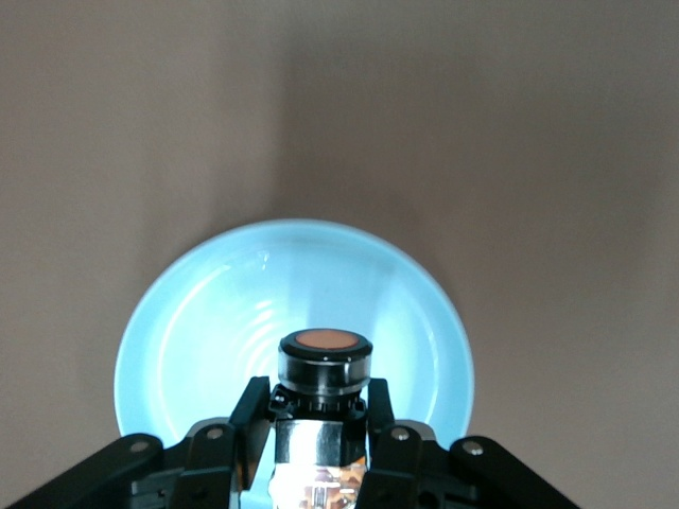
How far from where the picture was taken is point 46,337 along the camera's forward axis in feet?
0.72

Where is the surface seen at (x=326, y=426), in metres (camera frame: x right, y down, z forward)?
(-0.005, 0.054, 0.132)

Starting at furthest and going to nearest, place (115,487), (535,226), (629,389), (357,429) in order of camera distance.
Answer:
(629,389)
(535,226)
(357,429)
(115,487)

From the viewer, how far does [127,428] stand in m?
0.21

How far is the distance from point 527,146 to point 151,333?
219mm

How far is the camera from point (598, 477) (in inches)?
10.01

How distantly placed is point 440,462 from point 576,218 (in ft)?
0.56

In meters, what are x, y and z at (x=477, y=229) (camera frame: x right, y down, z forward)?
(0.073, -0.016, 0.223)

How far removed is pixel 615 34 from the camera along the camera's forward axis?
0.690ft

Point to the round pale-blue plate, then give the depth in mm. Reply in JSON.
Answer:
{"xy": [190, 318], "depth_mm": 212}

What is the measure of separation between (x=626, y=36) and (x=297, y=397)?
0.787 ft

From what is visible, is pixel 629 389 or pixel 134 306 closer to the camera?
pixel 134 306

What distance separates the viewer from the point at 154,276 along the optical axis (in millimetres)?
216

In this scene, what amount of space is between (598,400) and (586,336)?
0.139 ft

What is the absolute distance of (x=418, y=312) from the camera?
0.22 meters

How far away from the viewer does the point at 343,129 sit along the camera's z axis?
8.27 inches

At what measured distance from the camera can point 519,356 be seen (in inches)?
9.33

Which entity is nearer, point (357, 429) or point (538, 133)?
point (357, 429)
